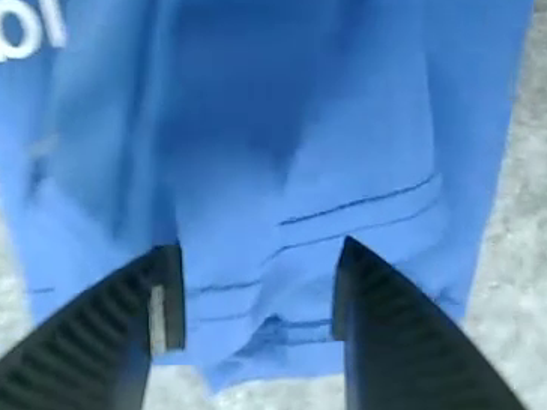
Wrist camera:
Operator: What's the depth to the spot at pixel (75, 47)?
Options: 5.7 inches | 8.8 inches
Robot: 5.7 inches
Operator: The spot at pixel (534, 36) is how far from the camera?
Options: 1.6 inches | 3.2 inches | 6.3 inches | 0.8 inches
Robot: 6.3 inches
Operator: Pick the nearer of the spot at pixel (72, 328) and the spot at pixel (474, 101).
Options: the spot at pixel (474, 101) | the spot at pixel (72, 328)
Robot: the spot at pixel (72, 328)
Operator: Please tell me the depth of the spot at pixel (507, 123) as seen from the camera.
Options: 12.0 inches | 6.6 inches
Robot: 6.6 inches
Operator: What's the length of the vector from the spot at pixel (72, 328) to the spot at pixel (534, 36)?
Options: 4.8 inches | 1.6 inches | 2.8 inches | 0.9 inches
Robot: 4.8 inches
